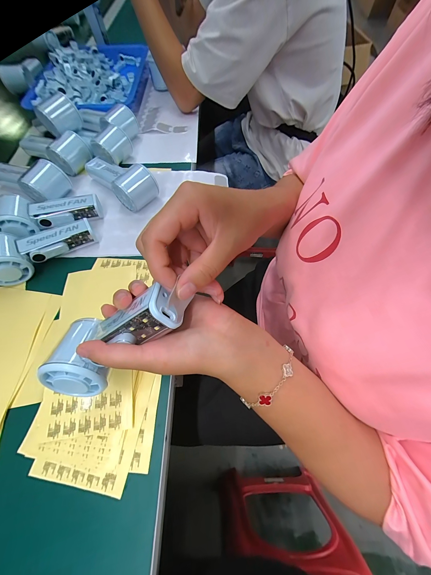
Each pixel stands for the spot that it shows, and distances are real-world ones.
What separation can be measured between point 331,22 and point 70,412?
798 millimetres

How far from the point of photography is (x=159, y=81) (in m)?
0.55

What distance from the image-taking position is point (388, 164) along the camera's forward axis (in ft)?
0.53

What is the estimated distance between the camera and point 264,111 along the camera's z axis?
53.2 centimetres

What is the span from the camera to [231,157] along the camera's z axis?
0.71 m

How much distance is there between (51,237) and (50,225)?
0.04 meters

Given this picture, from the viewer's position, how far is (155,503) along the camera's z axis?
221 mm

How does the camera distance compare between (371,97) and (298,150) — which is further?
(298,150)

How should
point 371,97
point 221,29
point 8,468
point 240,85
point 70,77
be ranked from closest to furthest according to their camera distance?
point 371,97
point 8,468
point 221,29
point 240,85
point 70,77

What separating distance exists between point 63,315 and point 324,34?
711 mm

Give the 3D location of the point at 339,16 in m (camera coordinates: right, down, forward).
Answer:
(0.250, -0.544, 0.432)

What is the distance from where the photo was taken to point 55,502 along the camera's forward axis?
0.728 ft

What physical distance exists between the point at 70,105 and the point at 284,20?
1.395ft

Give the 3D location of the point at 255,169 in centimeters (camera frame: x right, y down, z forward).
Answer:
(12.7, -37.3, 67.8)

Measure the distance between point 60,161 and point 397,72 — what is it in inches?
20.01

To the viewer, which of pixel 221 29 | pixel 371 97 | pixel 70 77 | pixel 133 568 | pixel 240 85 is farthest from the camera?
pixel 70 77

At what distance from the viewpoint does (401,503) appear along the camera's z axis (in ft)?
0.56

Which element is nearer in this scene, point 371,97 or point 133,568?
point 371,97

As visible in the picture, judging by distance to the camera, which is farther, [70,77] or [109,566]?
[70,77]

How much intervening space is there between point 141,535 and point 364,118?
1.435 feet

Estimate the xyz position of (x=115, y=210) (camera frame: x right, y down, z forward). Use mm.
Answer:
(-180, -138, 386)

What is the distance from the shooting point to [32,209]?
1.112ft

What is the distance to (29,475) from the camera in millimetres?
230
